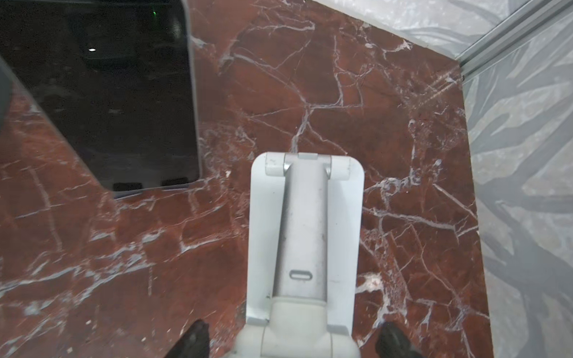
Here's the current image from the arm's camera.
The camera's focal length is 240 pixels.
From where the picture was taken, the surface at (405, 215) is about 0.296 metres away.
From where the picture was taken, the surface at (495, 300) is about 0.339 metres away.
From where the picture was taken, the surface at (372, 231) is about 0.276 metres away.
